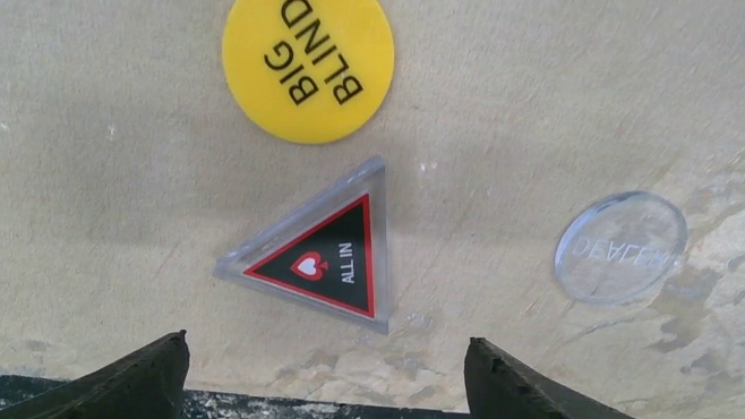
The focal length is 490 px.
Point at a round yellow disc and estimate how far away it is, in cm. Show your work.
Pixel: (307, 37)
Endpoints: (223, 66), (393, 66)
Span in the image = 393 - 223 = 170 px
Real span: about 5.0 cm
Distance = focal length * real span / span in the image = 490 * 5.0 / 170 = 14.4 cm
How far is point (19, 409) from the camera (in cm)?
8.8
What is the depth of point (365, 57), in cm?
14.3
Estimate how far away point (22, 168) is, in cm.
15.6
